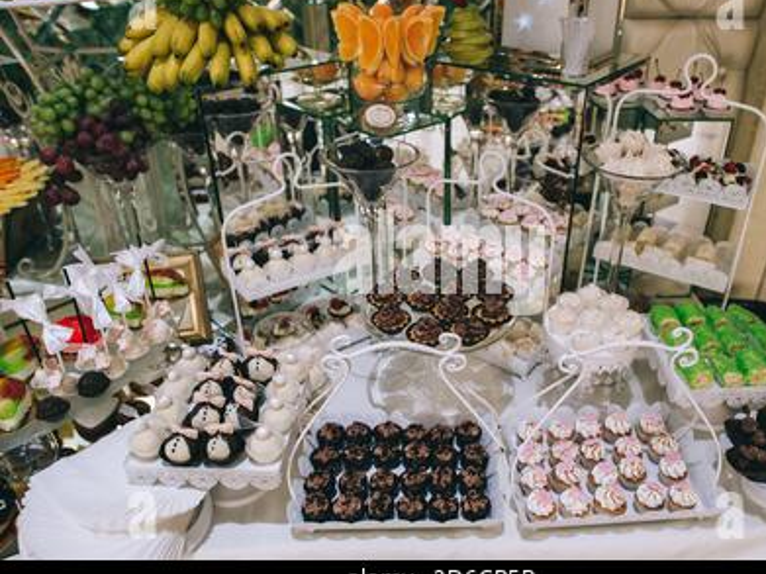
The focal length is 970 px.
Query: How far into the scene is the bunch of banana seen at 206,46, counting from the camera? Give it in m. Roughly is fine. Tell me briefly.
Result: Looks like 1.6 metres.
Query: From the image, estimate how long the bunch of banana seen at 206,46 really is. Give it in m. Roughly is fine. Tell me briefly.
Result: Looks like 0.3 metres.
Query: Any idea how far the glass pedestal stand seen at 371,192 is from the bunch of banana seen at 206,46? Give it in m. Roughly is fine. Tell me briefly.
Result: About 0.4 metres apart.
Query: Does the width of the white metal cupcake stand seen at 688,192 exceed 0.5 metres? True or false?
Result: False
Query: What depth does the camera see the white metal cupcake stand seen at 688,192 at? Give it in m. Roughly is fine. Tell me briefly.
Result: The white metal cupcake stand seen at 688,192 sits about 1.7 metres away.
